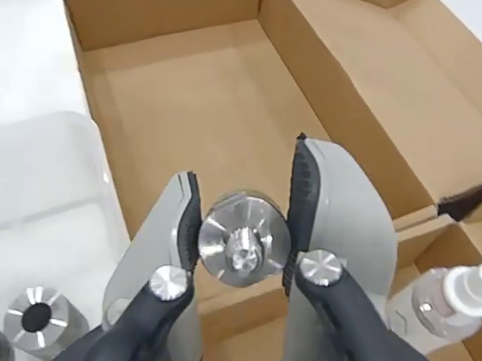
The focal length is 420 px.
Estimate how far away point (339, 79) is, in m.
0.376
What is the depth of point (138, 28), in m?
0.446
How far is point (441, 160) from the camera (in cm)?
34.0
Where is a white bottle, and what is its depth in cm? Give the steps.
Position in the image: (445, 304)
Opposite edges: (429, 270), (475, 332)
Apparent size = sqrt((475 - 429)**2 + (332 - 270)**2) = 77 px
Actual size ~ 4.0 cm
Distance = focal length * actual size / apparent size = 420 * 4.0 / 77 = 21.8 cm
